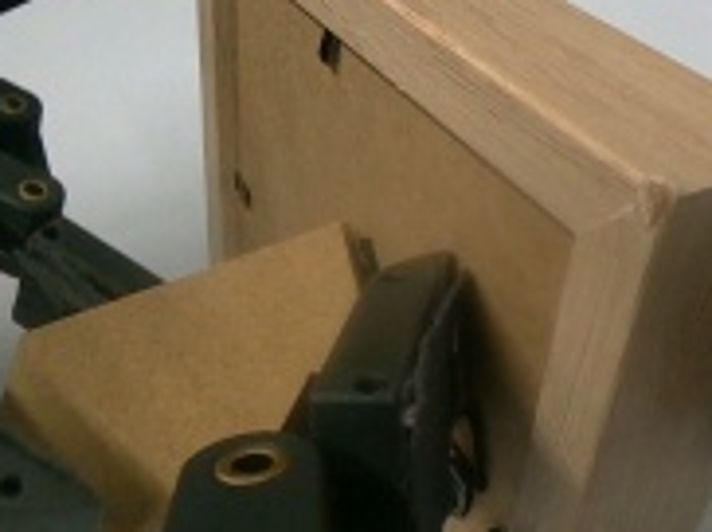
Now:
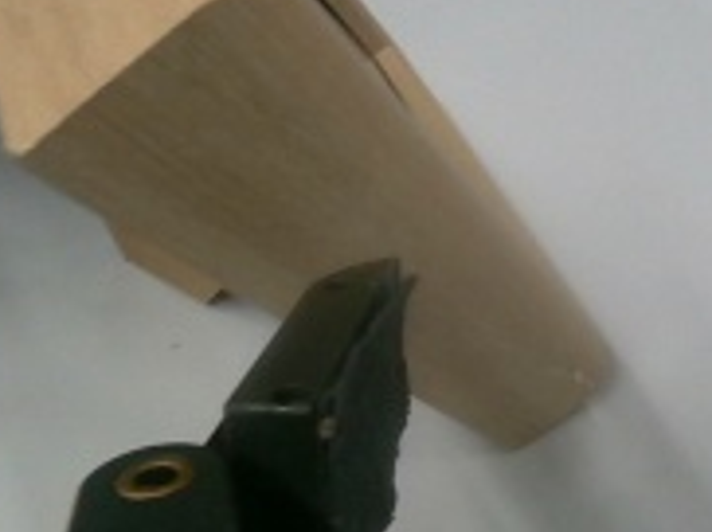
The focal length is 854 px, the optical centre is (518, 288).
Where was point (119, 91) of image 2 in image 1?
moved
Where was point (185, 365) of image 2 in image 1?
out of view
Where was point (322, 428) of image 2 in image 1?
on the gripper
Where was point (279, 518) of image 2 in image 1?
on the gripper
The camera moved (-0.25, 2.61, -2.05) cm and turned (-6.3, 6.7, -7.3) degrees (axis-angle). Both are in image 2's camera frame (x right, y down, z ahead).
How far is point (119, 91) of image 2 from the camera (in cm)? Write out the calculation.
Same point in image 1: it moved, so can't triangulate
Depth by eye ≈ 7.9 cm
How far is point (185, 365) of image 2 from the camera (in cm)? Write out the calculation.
Same point in image 1: out of view, so can't triangulate
Depth by eye ≈ 19.5 cm
